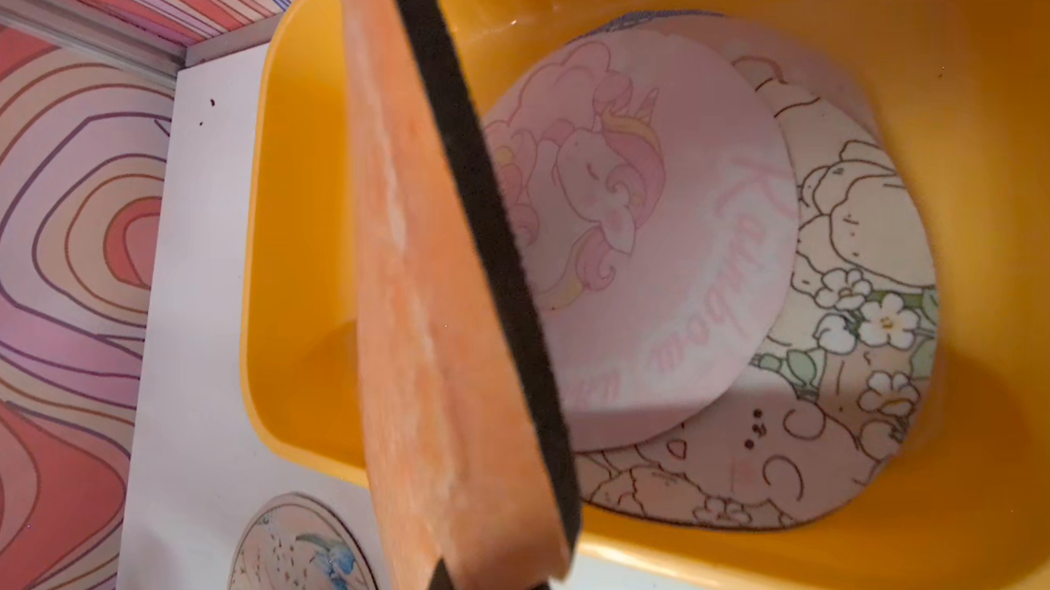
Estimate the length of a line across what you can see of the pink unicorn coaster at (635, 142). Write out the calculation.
Actual size ≈ 16.4 cm
Edge pixels: (604, 33), (710, 402)
Size in pixels = sqrt((710 - 604)^2 + (402 - 33)^2) = 384 px
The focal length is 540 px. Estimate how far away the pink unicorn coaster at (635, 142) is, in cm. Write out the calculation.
Distance = focal length * actual size / size in pixels = 540 * 16.4 / 384 = 23.1 cm
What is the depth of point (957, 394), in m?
0.183
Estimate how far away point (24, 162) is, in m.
0.510
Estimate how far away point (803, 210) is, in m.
0.203
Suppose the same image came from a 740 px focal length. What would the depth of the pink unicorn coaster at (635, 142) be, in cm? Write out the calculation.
Distance = focal length * actual size / size in pixels = 740 * 16.4 / 384 = 31.6 cm
